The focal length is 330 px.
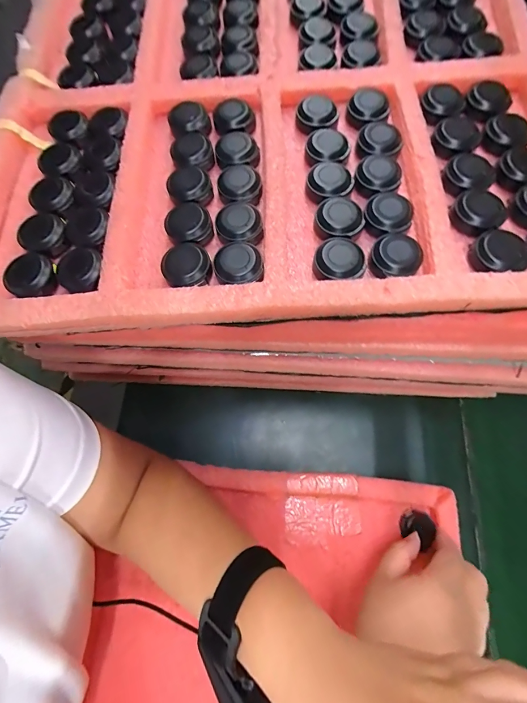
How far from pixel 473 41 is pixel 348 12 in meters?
0.098

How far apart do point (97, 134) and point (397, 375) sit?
0.966ft

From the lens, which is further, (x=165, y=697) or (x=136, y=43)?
(x=165, y=697)

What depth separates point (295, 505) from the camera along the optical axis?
0.348m

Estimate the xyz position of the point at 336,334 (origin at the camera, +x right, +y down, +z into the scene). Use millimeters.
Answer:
(49, -11, 221)

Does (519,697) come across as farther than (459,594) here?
No

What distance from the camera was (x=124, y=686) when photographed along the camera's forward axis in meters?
0.303

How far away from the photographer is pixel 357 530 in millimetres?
338

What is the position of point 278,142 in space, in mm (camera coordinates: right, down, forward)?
(10, -144, 227)

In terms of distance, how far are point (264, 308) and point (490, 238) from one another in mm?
139

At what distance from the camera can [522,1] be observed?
0.254m

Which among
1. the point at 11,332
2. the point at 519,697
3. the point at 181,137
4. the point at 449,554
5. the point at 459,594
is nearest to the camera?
the point at 519,697

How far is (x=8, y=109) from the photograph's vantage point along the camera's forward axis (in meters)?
0.246

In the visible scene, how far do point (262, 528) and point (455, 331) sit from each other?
0.268m

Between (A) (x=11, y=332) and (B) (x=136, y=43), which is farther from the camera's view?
(B) (x=136, y=43)

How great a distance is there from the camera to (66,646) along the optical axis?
245 millimetres

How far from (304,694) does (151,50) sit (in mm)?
433

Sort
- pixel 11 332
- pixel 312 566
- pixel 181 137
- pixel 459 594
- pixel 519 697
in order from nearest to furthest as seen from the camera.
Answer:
pixel 519 697 → pixel 11 332 → pixel 181 137 → pixel 459 594 → pixel 312 566

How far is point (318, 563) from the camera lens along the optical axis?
0.330 meters

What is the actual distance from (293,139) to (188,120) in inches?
3.00

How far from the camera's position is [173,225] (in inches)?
8.22

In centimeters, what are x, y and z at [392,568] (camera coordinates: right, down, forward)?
(10.8, 18.2, 27.5)

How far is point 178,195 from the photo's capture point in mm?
217
